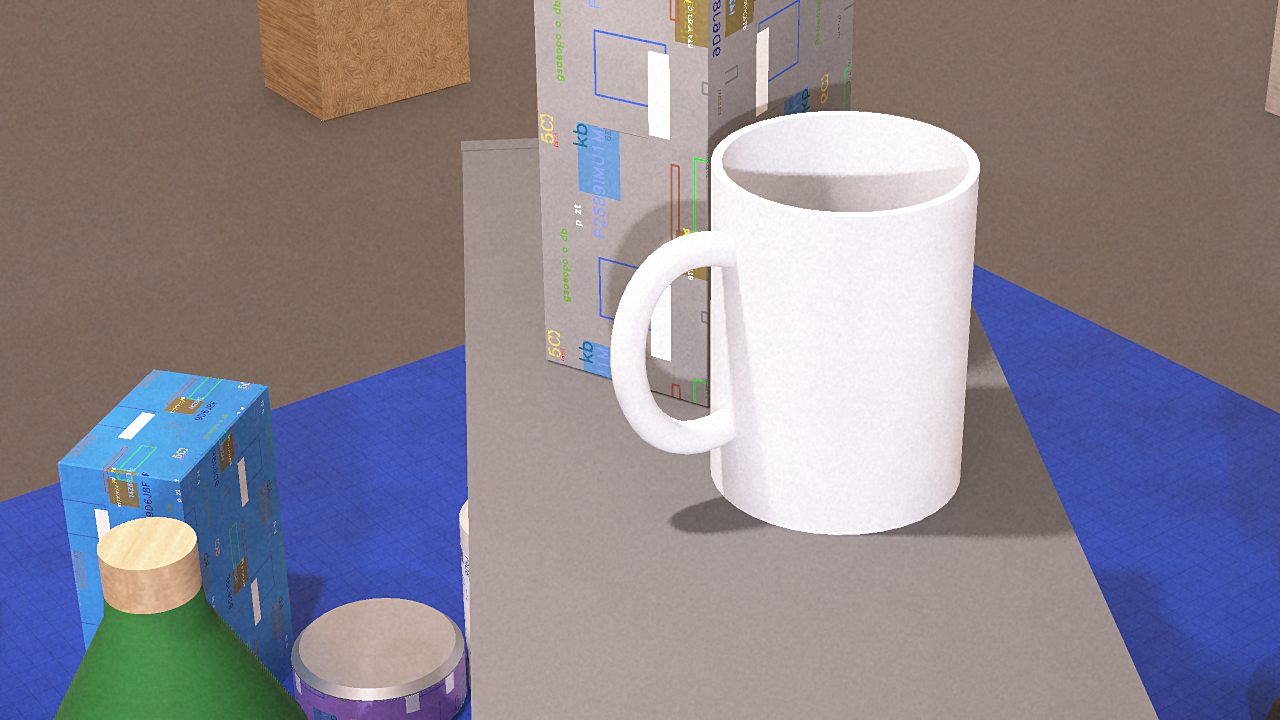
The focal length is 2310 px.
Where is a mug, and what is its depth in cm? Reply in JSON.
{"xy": [824, 321], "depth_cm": 64.5}
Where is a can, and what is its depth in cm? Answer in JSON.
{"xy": [380, 663], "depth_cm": 111.9}
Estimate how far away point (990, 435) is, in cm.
72.7
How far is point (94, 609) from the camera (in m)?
1.075
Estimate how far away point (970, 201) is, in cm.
64.9
